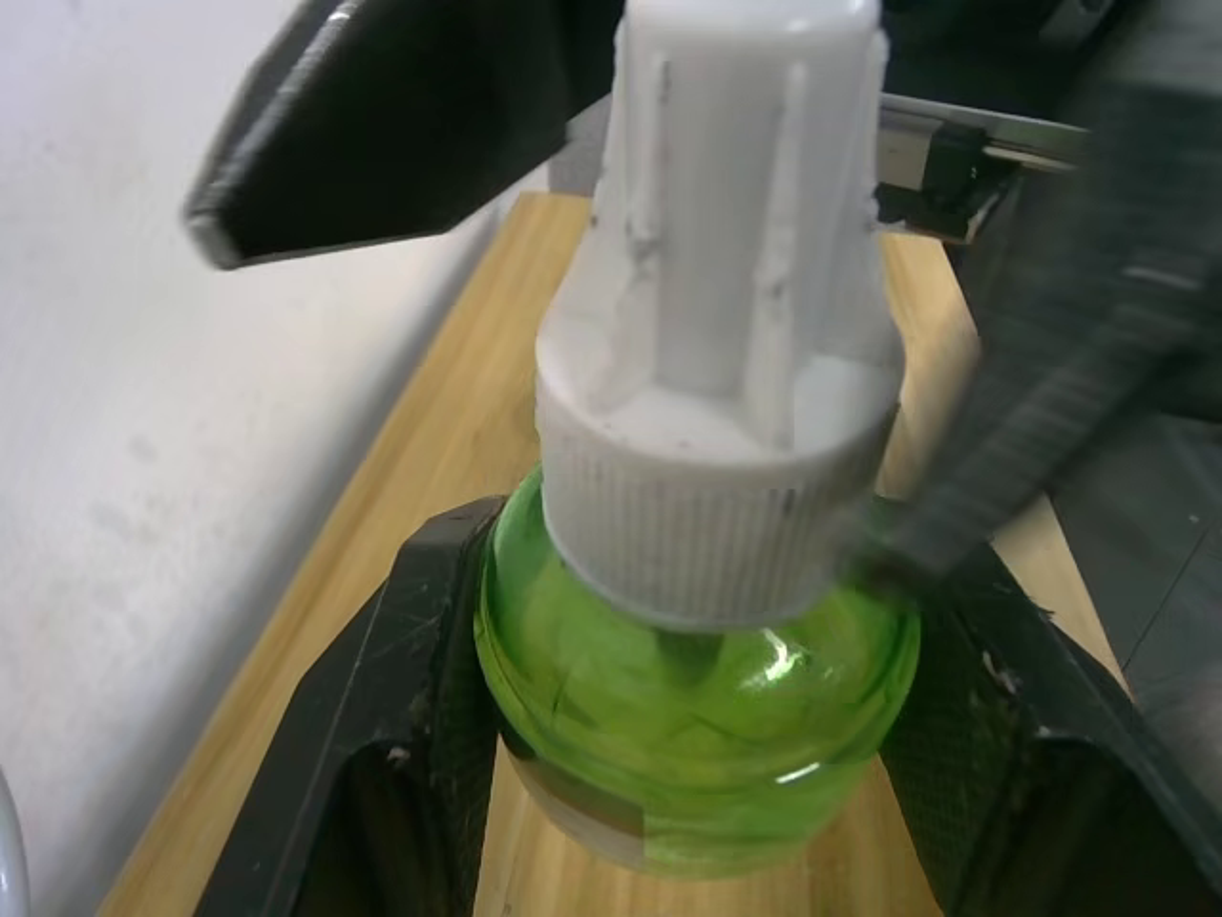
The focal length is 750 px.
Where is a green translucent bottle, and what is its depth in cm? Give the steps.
Location: (684, 753)
Edge pixels: (476, 628), (862, 772)
Apparent size = sqrt((862 - 476)**2 + (772 - 628)**2) = 412 px
Actual size ~ 3.7 cm
Depth = focal length * actual size / apparent size = 750 * 3.7 / 412 = 6.7 cm
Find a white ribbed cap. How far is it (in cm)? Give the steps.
Location: (718, 352)
Edge pixels: (548, 314), (888, 314)
Apparent size = 888 - 548 = 340 px
Actual size ~ 2.5 cm
Depth = focal length * actual size / apparent size = 750 * 2.5 / 340 = 5.5 cm
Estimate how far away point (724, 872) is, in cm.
7.2
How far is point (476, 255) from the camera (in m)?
0.48
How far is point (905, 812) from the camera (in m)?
0.07
